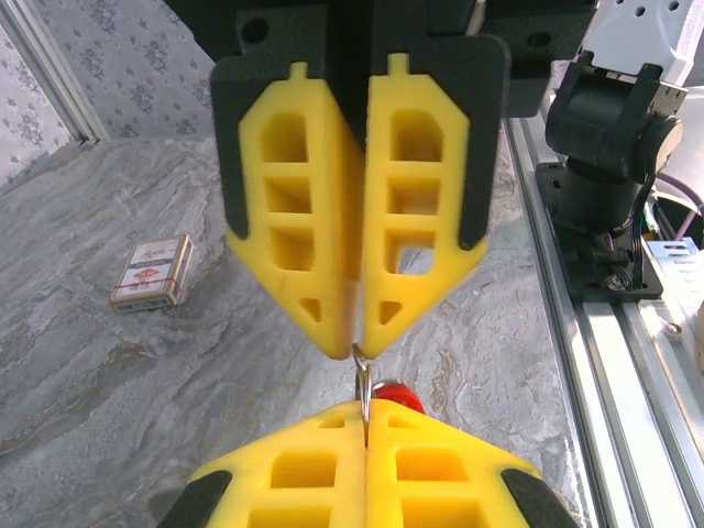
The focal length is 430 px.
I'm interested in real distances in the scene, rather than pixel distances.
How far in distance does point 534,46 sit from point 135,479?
336mm

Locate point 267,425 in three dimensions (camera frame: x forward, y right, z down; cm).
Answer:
(30.9, -6.4, 11.5)

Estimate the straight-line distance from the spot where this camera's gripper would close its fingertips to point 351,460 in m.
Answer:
0.027

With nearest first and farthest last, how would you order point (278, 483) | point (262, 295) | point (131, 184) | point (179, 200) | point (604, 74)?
point (278, 483) < point (604, 74) < point (262, 295) < point (179, 200) < point (131, 184)

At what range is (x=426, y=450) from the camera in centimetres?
7.1

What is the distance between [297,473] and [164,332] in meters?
0.352

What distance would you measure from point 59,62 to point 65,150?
0.148m

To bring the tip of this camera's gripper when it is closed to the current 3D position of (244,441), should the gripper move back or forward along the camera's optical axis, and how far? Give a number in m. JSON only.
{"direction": "forward", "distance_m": 0.209}

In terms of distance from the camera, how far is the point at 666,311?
0.336 meters

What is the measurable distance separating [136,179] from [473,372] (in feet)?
1.700

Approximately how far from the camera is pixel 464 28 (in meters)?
0.078

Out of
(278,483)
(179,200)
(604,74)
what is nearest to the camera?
(278,483)

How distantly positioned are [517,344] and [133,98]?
74.4cm

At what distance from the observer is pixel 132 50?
0.682 m

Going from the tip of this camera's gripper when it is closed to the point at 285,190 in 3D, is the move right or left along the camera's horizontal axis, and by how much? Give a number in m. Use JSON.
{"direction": "left", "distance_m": 0.017}

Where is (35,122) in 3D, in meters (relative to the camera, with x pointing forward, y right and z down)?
(0.699, -0.527, -0.233)

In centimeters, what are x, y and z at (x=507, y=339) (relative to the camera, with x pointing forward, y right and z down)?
(33.5, 11.7, 5.8)

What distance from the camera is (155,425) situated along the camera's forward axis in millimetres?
319

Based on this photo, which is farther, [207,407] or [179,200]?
[179,200]

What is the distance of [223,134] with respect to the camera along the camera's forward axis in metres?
0.092

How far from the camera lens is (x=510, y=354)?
325 mm

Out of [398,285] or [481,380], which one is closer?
[398,285]

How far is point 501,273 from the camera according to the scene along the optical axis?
38.6 cm

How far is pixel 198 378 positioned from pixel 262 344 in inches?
2.22

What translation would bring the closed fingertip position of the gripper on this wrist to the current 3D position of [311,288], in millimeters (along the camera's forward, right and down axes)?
(2, -11, -30)

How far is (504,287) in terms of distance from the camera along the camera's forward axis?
37.4 centimetres

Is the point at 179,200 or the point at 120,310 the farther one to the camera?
the point at 179,200
